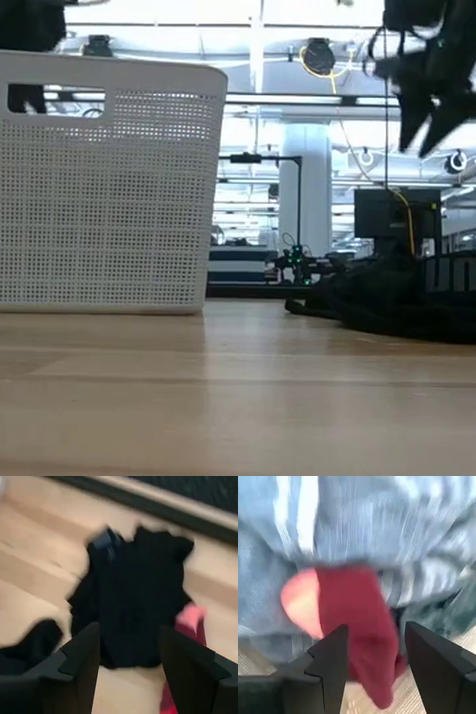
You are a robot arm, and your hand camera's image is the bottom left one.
Query: How long is a straight line from the fingertips to the dark frame rail near column 213, row 528, in centimetres?
Result: roughly 25.2 centimeters
Query: Tell me the distance from the viewpoint to the black garment near column 139, row 601. (in centimetres)
Result: Roughly 26.9 centimeters.
Query: Are the gripper and the black garment near column 139, row 601 aligned to within 3.7 centimeters? (yes/no)
Result: No
